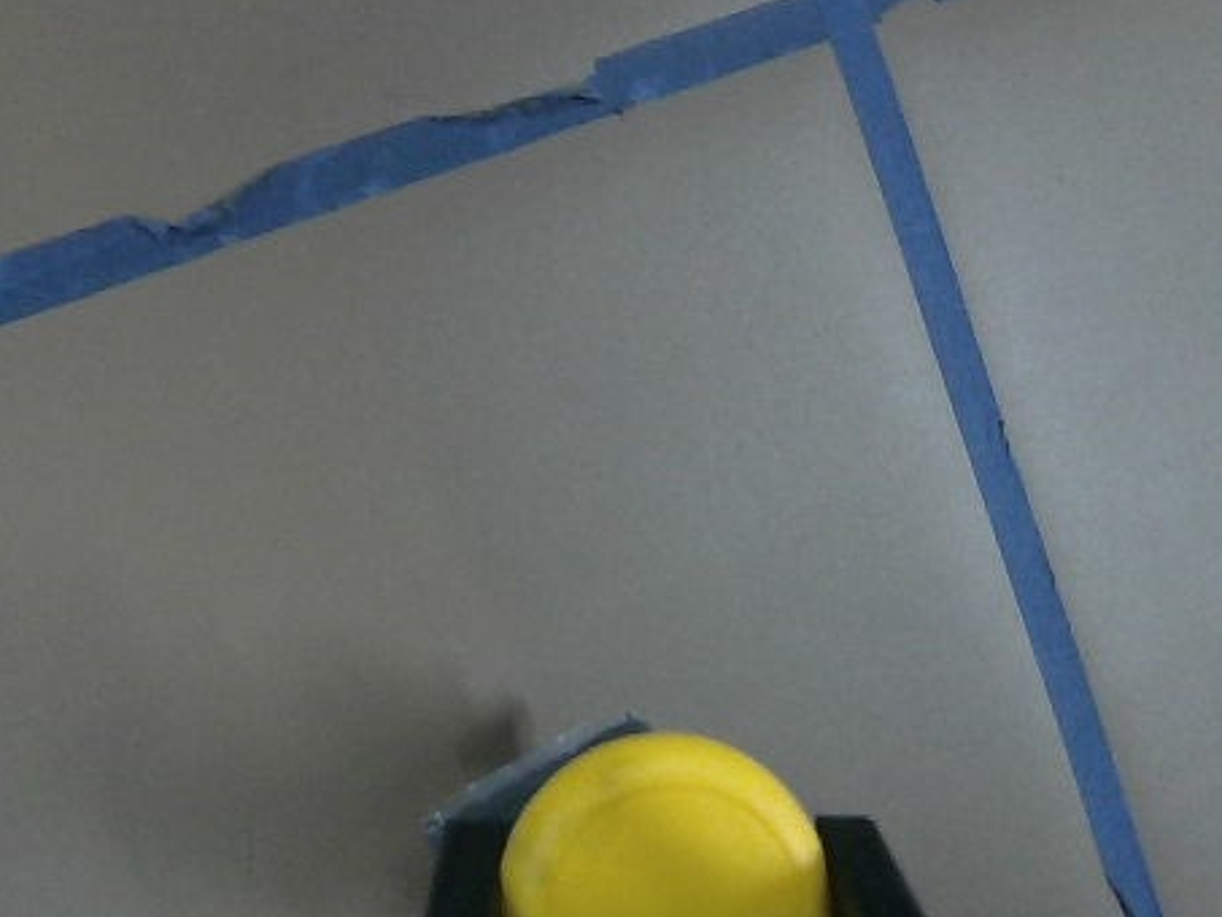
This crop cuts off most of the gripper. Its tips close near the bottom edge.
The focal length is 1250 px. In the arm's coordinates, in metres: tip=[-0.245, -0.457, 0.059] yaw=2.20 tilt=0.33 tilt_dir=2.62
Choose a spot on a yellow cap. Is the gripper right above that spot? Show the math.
Yellow cap: at (662, 875)
Spot straight below the gripper: (658, 905)
Offset right in the image ≈ -0.007 m
Offset up in the image ≈ 0.010 m
Image right, in the arm's axes = (cos(yaw), sin(yaw)) = (cos(2.20), sin(2.20)) = (-0.589, 0.808)
Image up, in the arm's axes = (-sin(yaw), cos(yaw)) = (-0.808, -0.589)
Move = offset right × image right + offset up × image up = -0.007 × (-0.589, 0.808) + 0.010 × (-0.808, -0.589) = (-0.004, -0.012) m
Target = tip + move = (-0.245, -0.457) + (-0.004, -0.012) = (-0.249, -0.469) m
Length of the move = √((-0.004)² + (-0.012)²) = 0.013 m
Lined up (within 0.02 m)? 0.013 < 0.02, so yes
